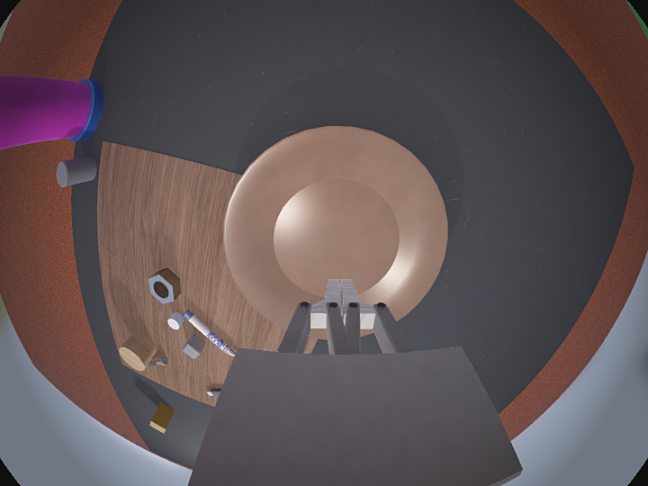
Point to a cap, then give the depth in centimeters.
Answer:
[175, 320], 27.3 centimeters

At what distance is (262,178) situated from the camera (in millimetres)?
215

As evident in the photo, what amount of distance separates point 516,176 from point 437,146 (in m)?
0.124

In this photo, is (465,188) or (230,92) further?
(465,188)

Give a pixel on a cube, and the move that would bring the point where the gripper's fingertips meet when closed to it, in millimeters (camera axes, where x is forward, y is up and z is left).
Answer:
[193,346], offset (126, -117, 193)

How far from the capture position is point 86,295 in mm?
284

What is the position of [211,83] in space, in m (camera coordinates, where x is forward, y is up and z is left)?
(0.194, 0.165, 0.116)

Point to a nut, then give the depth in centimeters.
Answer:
(161, 289), 26.5 centimeters

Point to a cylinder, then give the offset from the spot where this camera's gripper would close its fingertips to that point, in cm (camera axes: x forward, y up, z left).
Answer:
(76, 171), offset (1.8, 11.7, 31.6)

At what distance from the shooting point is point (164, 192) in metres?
0.231

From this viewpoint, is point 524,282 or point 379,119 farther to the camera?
point 524,282

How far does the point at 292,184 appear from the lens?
226 mm

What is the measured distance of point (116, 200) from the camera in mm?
230

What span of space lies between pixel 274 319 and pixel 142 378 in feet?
1.293

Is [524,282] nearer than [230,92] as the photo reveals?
No

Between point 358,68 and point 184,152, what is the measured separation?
20.0 cm

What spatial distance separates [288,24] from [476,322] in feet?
1.489

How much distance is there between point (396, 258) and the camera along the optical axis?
0.257 m

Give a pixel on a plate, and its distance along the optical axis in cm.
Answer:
[335,223], 24.3 cm

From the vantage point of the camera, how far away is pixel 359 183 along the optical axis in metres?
0.229

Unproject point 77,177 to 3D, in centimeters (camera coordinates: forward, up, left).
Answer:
(18.2, 8.2, 30.9)

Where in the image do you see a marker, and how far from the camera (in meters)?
(208, 333), 0.286 meters

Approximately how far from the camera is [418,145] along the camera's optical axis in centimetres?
22.1
